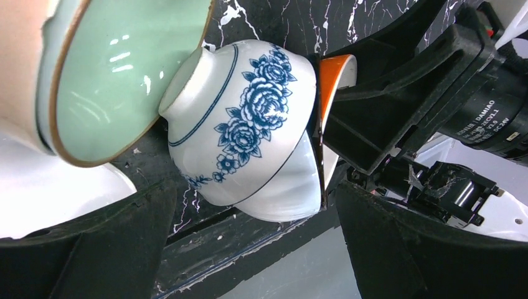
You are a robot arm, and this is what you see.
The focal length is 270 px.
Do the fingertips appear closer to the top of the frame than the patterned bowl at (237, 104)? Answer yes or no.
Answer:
no
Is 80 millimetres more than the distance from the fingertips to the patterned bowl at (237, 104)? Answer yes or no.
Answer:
yes
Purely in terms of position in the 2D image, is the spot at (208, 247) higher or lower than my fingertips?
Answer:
lower
